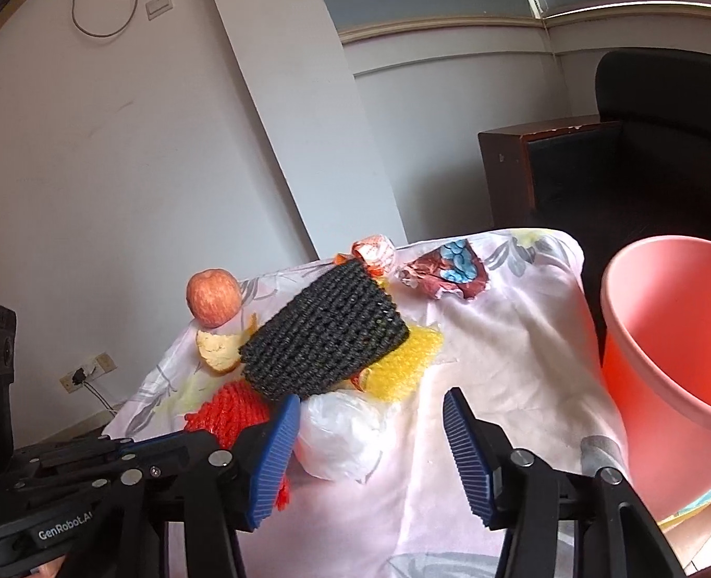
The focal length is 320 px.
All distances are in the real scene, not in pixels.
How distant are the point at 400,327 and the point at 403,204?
1.08 metres

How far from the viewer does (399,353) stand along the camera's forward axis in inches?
7.51

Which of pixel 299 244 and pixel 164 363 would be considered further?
pixel 299 244

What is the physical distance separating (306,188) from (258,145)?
0.22 metres

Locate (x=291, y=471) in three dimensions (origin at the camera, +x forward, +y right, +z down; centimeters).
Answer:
(19.7, -4.7, 12.8)

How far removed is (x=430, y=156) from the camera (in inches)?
44.24

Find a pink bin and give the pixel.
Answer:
(693, 366)

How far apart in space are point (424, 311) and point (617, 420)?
7.89 inches

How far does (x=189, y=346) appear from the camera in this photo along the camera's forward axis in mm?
408

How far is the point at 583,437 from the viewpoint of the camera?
0.443ft

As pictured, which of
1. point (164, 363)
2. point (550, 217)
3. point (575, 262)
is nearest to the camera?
point (575, 262)

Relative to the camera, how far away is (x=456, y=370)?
22.9 centimetres

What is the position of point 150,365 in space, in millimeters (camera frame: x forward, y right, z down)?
(1111, -855, 300)

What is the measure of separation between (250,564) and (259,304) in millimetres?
340

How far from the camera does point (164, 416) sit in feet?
0.96

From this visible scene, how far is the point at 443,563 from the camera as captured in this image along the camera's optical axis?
0.11 meters

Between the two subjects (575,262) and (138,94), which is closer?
(575,262)

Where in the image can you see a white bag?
(339, 439)

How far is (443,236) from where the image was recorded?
1287mm
